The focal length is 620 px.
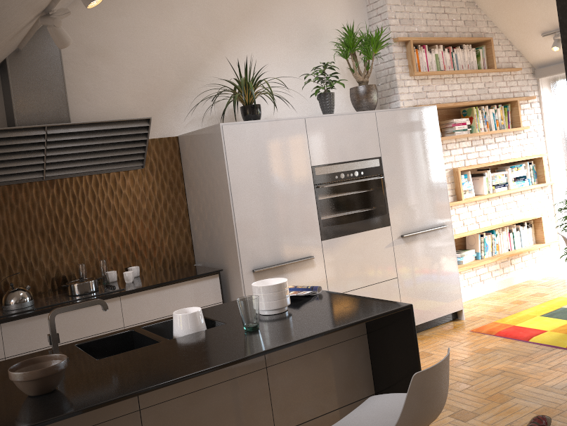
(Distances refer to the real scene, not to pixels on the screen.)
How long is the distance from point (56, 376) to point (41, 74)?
2676mm

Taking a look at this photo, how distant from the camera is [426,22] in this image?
6347 millimetres

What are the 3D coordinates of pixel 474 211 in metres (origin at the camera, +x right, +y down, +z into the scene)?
(2.04, -0.02, 6.67)

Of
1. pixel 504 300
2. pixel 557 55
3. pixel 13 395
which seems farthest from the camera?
pixel 557 55

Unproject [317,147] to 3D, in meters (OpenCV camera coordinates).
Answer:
(0.28, -0.53, 4.96)

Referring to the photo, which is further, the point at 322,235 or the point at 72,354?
the point at 322,235

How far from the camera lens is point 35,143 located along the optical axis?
433 cm

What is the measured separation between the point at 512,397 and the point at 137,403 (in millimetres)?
2509

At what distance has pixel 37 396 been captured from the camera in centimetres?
229

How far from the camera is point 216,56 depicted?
17.6ft

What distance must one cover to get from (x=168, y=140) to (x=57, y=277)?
1380 millimetres

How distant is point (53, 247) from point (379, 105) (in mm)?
3468

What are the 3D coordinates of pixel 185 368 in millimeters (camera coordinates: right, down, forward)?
(-368, 584, 2381)

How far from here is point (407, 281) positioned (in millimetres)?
5461

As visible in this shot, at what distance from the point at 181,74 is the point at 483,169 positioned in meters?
3.60

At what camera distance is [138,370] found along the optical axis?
2.44 m

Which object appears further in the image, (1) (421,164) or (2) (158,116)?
(1) (421,164)

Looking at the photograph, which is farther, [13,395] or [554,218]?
[554,218]

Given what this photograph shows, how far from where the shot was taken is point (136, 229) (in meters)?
4.96

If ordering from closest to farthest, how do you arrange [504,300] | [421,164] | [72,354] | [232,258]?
[72,354] → [232,258] → [421,164] → [504,300]

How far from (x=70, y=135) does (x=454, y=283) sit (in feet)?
11.7

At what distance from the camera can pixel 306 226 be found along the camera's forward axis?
4.89 metres

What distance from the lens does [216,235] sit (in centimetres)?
482
